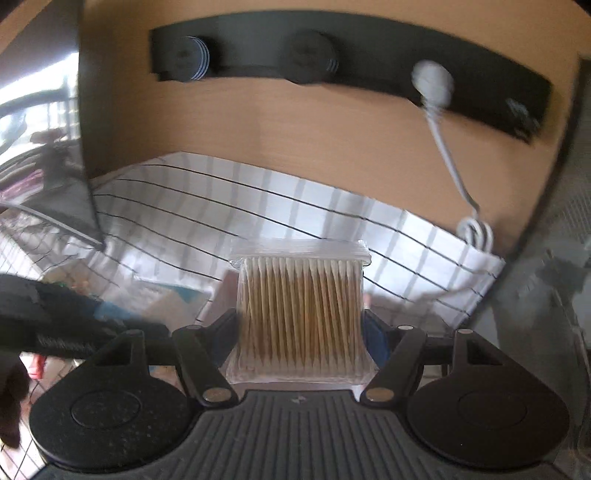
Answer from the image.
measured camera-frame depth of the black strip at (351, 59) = 226 millimeters.
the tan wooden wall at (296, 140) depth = 322 millimeters.
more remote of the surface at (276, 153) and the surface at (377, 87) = The surface at (276, 153).
